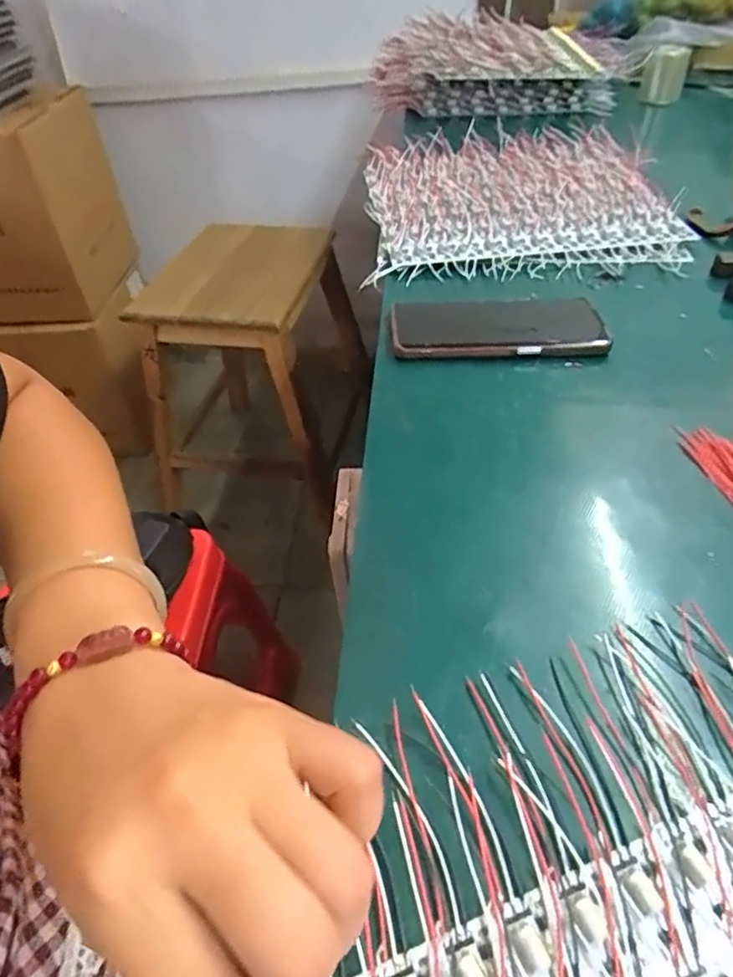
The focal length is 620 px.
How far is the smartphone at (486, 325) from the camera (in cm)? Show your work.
Opposite edges: (390, 331), (606, 328)
Physical size across the line of sight: about 17.0 cm
Apparent size = sqrt((606 - 390)^2 + (331 - 328)^2) = 216 px
Distance from the camera = focal length * physical size / apparent size = 620 * 17.0 / 216 = 48.8 cm
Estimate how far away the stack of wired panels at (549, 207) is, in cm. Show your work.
Opposite edges: (366, 211), (667, 199)
Physical size across the line of sight: about 32.6 cm
Apparent size = sqrt((667 - 366)^2 + (211 - 199)^2) = 301 px
Distance from the camera = focal length * physical size / apparent size = 620 * 32.6 / 301 = 67.1 cm
